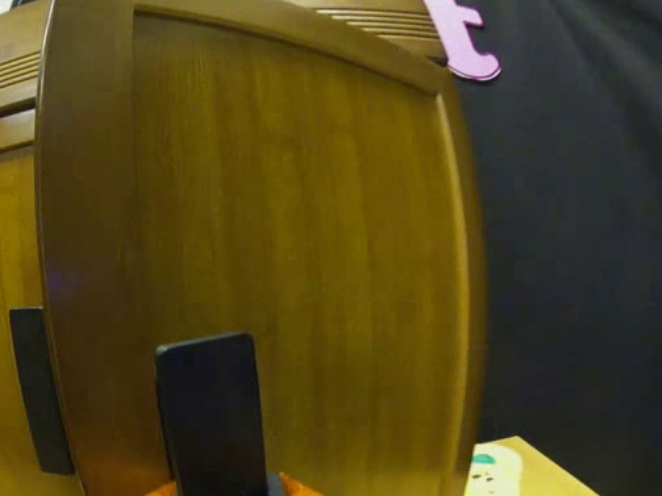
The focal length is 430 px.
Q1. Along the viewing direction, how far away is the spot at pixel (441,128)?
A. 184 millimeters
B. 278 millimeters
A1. B

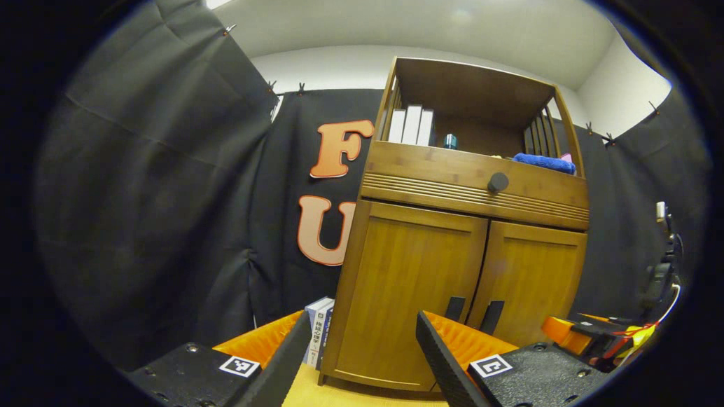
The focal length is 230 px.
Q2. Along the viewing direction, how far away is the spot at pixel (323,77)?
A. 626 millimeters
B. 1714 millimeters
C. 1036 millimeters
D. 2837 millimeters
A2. B

